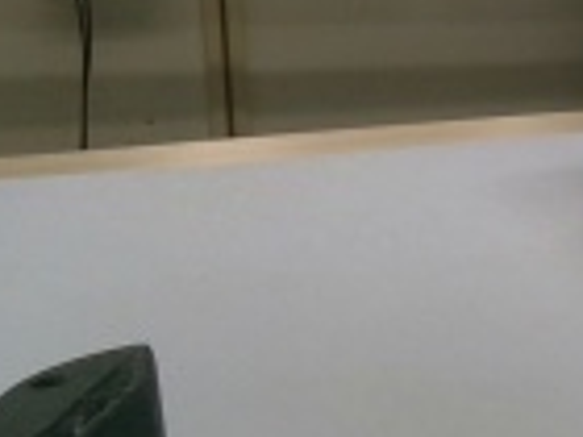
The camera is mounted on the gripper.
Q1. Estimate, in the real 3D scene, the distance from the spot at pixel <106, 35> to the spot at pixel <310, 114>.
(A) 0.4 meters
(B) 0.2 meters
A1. (A)

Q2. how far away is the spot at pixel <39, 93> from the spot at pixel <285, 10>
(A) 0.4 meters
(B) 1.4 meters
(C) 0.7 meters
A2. (A)

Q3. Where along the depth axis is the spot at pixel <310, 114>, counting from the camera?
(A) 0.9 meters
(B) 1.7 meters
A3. (B)

